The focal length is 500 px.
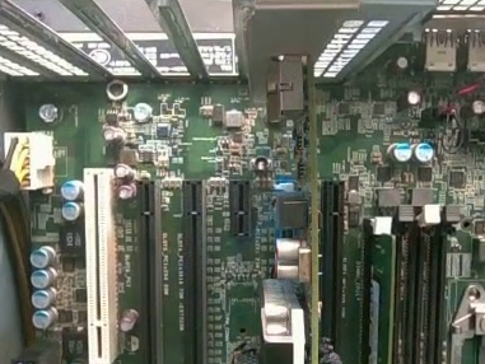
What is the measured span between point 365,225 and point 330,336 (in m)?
0.053

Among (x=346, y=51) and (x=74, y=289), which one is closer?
(x=346, y=51)

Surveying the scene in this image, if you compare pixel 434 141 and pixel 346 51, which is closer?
pixel 346 51

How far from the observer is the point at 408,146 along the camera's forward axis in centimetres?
21.7

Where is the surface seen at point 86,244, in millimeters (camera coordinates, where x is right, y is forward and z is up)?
(-69, 223, -28)

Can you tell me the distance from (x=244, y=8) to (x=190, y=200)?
10.9 cm

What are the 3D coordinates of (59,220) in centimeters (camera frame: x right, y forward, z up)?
(-8.2, 22.7, -1.8)

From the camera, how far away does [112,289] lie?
0.221 meters

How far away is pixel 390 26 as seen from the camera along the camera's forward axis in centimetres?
13.6

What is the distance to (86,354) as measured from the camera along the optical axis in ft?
0.736

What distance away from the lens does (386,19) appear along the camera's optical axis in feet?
0.421

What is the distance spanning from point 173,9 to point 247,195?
0.338 feet

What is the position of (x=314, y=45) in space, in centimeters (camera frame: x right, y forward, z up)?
(2.0, 14.0, 3.8)

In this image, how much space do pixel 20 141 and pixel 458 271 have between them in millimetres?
198

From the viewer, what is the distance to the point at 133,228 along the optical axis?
22.6cm

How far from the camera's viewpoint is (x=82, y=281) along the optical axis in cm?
22.7

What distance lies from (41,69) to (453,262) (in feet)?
0.639

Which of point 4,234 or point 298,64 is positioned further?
point 4,234

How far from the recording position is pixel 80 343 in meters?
0.223

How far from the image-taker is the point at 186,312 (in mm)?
225

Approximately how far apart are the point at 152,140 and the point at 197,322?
0.084 meters
